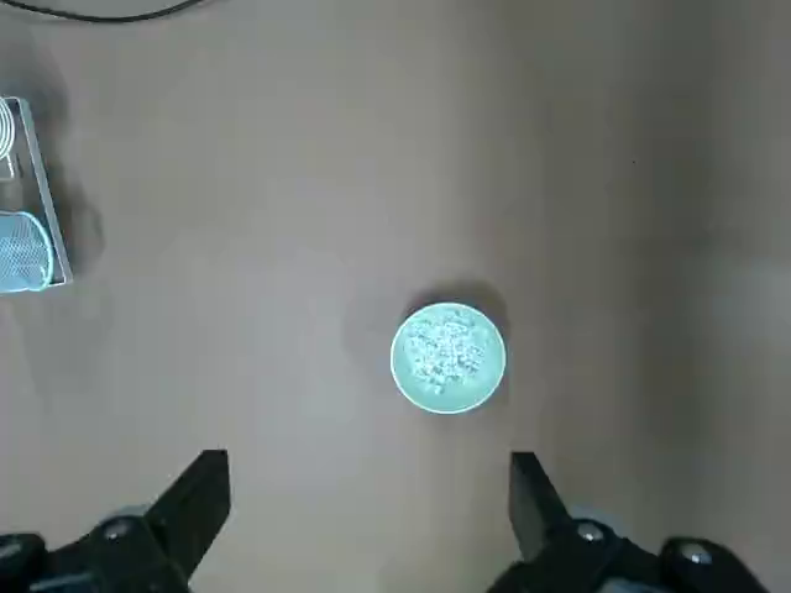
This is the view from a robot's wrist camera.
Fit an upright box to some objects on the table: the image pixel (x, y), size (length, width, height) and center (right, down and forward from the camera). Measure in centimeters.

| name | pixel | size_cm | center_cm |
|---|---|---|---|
| light green bowl | [448, 357] | [13.3, 13.0, 4.2] | [6.3, 7.3, 59.3] |

